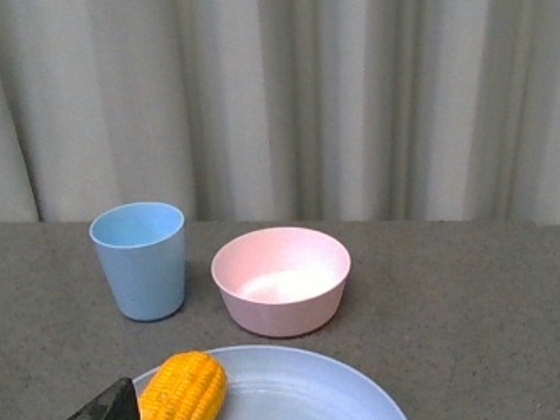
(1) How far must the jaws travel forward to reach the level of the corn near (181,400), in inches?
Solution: About 9.5 in, forward only.
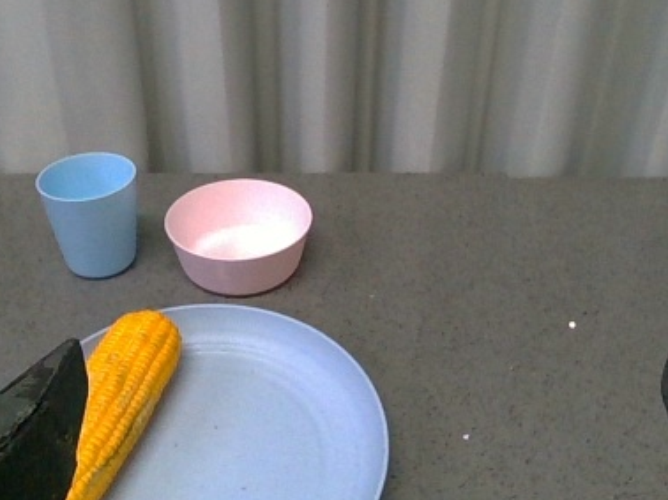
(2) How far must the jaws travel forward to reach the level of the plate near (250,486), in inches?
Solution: About 7.3 in, forward only.
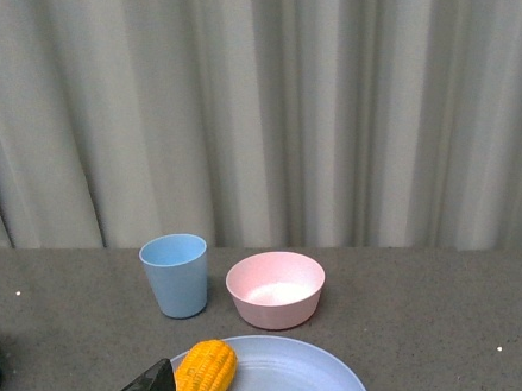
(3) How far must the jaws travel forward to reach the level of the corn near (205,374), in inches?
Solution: About 9.6 in, forward only.
